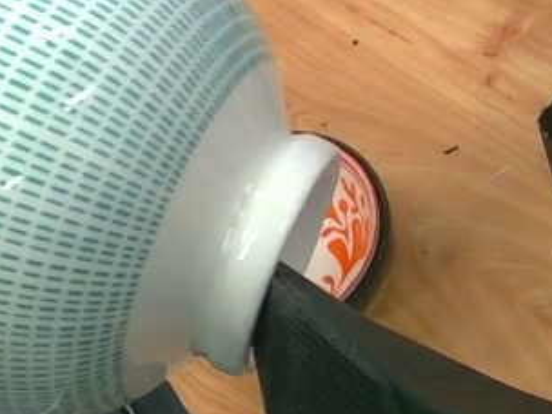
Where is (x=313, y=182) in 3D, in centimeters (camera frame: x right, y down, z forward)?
(0.6, -0.4, 13.9)

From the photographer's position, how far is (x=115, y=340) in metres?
0.129

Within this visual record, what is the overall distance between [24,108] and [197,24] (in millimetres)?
35

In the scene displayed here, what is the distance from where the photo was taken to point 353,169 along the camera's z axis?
0.417 m

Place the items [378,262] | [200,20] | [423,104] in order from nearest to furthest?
1. [200,20]
2. [378,262]
3. [423,104]

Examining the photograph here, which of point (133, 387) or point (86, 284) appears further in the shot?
point (133, 387)

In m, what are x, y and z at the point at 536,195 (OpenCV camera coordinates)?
(0.130, -0.007, 0.450)

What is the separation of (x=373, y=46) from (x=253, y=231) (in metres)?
0.424

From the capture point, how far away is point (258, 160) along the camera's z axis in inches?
5.43

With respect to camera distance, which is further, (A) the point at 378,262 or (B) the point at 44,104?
(A) the point at 378,262

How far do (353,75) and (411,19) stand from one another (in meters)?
0.052

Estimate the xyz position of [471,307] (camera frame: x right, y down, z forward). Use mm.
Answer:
(94, 50, 431)

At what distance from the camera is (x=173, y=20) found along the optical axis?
5.00 inches

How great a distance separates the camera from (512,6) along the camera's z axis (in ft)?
1.689

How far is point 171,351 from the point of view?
14.2 centimetres

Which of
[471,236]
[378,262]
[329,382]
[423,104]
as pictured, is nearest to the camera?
[329,382]

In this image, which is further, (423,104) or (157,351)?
(423,104)

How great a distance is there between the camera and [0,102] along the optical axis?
0.111m

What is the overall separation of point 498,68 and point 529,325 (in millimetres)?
159

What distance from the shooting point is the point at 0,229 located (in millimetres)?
113

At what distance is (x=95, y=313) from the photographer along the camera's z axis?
0.406 ft

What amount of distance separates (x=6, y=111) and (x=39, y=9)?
17 mm

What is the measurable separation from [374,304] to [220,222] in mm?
326
